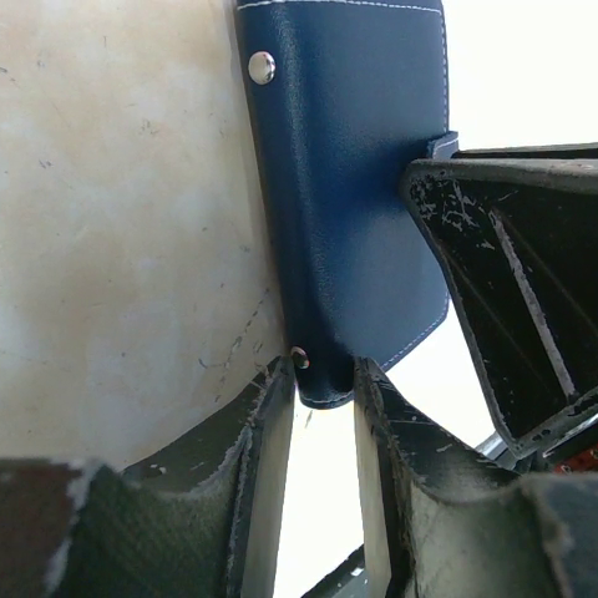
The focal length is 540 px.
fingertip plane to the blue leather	4.3 centimetres
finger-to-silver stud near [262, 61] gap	7.9 centimetres
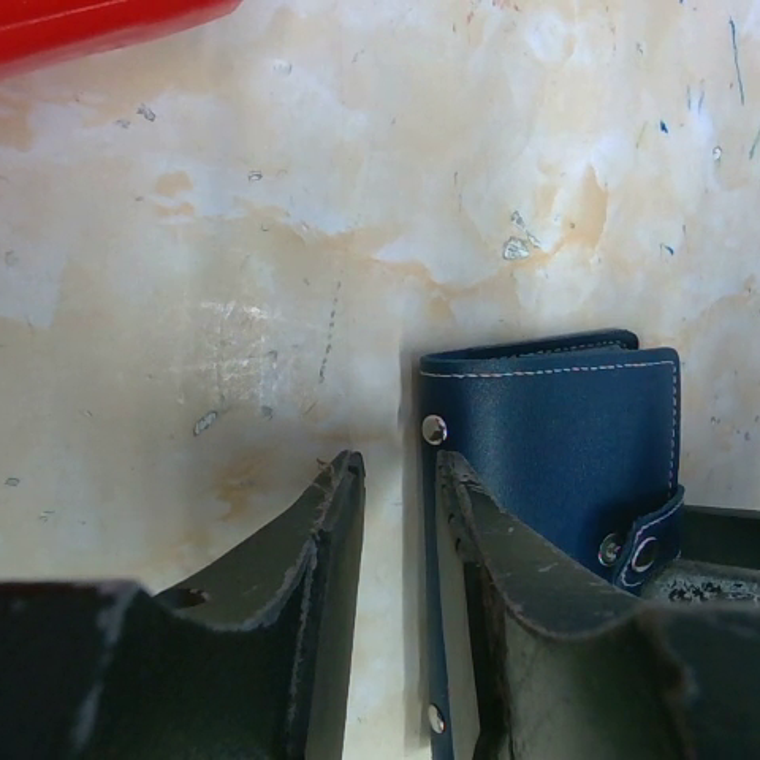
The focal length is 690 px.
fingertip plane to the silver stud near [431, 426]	1.0 centimetres
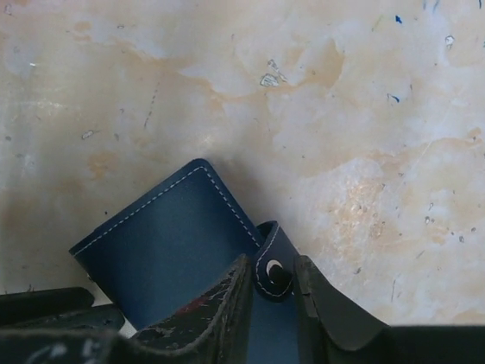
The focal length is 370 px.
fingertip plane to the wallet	0.8 centimetres
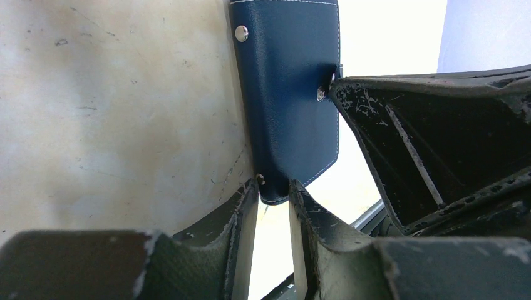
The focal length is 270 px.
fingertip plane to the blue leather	4.4 centimetres
